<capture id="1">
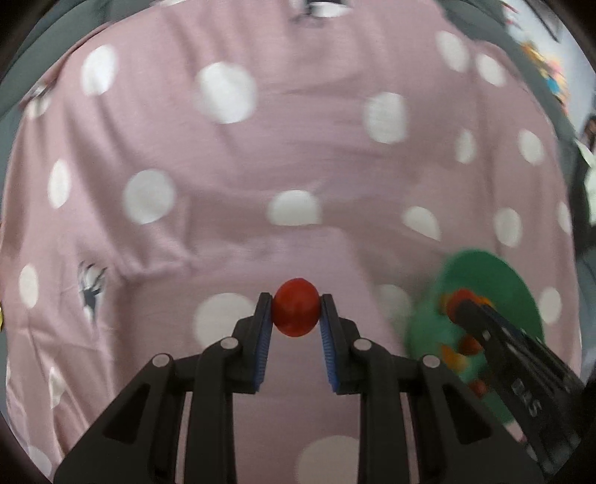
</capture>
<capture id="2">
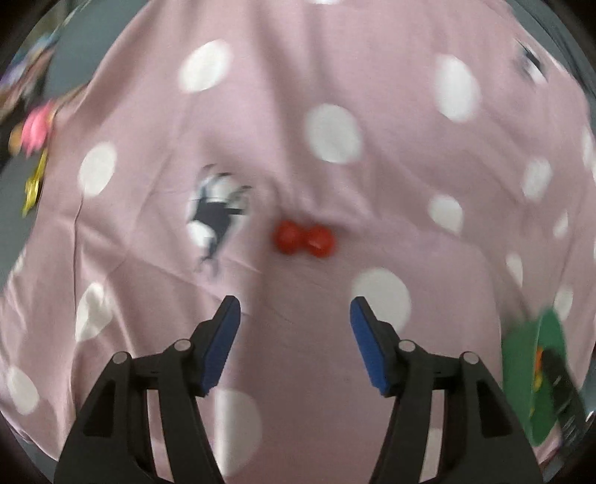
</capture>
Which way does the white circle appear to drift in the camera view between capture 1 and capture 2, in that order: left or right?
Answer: right
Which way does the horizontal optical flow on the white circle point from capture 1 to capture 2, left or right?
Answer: right
